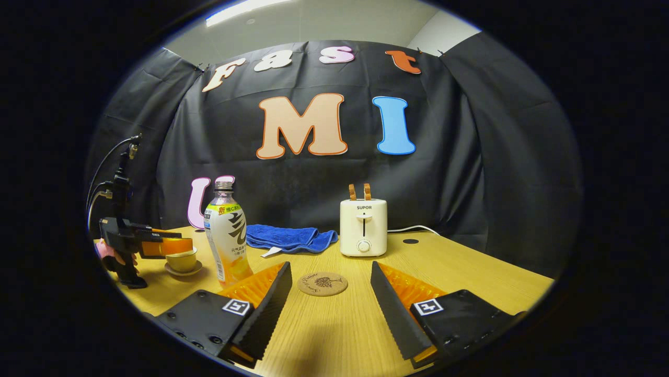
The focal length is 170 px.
The depth at pixel (240,215) is 22.6 centimeters.
The actual distance between the round cork coaster near (322,283) and the cream toaster near (363,228) is close to 20.1 centimeters.
From the viewpoint of this photo, the round cork coaster near (322,283) is 30.3 centimeters away.
